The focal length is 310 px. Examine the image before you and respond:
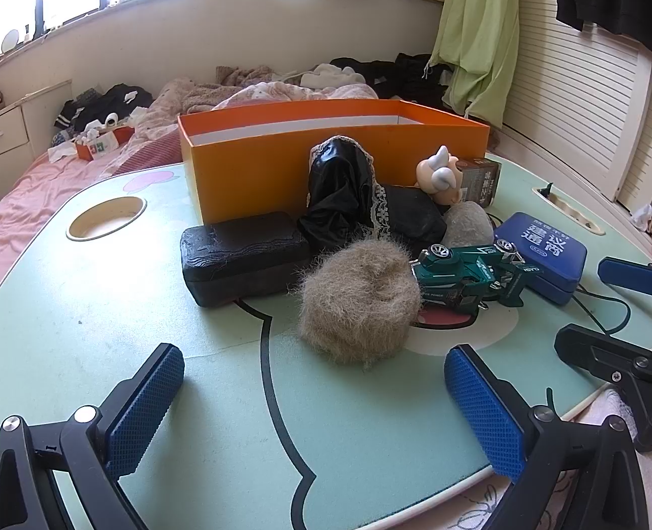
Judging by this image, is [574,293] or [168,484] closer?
[168,484]

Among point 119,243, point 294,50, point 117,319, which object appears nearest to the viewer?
point 117,319

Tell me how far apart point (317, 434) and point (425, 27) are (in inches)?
62.96

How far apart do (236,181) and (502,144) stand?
1148 millimetres

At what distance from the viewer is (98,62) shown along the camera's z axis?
89.0 cm

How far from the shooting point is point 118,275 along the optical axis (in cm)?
15.4

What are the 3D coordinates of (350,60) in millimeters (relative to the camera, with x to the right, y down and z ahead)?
(113, -862, 1109)

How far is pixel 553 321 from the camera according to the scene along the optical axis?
5.26 inches

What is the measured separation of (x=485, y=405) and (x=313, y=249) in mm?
103

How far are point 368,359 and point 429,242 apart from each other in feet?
0.240

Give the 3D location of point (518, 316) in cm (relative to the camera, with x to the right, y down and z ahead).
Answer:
(10.0, 2.7, 13.8)

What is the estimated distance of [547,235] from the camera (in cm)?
16.6

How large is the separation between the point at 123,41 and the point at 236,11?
1.714 ft

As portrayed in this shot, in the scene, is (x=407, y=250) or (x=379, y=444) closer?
(x=379, y=444)

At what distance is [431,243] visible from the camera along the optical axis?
0.155 m

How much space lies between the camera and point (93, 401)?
0.295 ft

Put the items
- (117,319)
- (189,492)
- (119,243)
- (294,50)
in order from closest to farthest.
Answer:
(189,492) → (117,319) → (119,243) → (294,50)

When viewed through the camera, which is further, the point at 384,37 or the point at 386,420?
the point at 384,37

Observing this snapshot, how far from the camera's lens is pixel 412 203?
0.153 meters

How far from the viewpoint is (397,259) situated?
0.123 metres

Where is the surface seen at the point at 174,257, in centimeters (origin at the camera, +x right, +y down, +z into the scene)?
(-9.1, -0.4, 17.0)

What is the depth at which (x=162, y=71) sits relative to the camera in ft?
3.340

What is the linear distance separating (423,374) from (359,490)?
52mm
